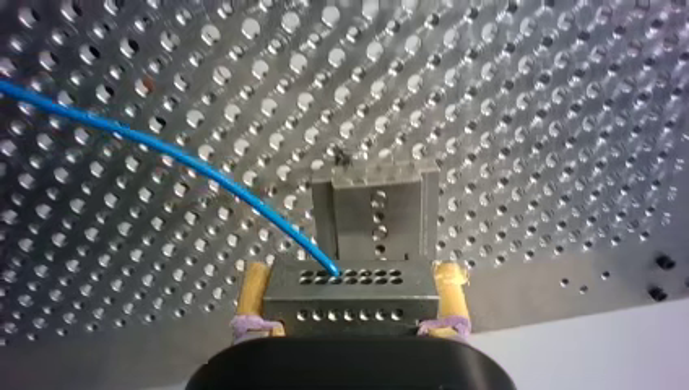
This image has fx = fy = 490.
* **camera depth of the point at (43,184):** 29.1 cm.
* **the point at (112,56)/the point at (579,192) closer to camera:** The point at (112,56).
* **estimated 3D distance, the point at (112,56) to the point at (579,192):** 30.4 cm.
